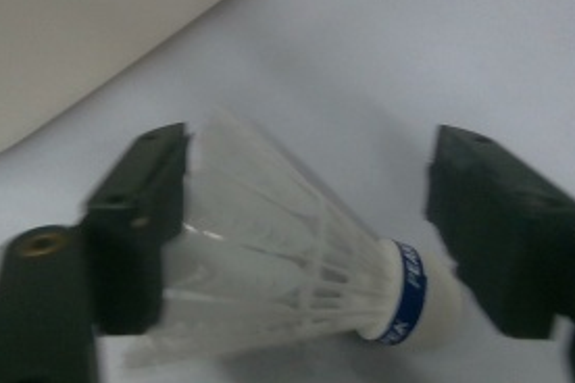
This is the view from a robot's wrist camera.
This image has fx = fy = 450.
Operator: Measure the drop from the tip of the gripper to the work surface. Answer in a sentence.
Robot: The fingertips are 0.034 m off the work surface.
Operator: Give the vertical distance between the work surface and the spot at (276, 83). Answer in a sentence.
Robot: Relative to the work surface, the height of the spot at (276, 83) is 0.000 m.
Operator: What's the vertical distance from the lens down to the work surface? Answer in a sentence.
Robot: The lens's height over the work surface is 0.140 m.
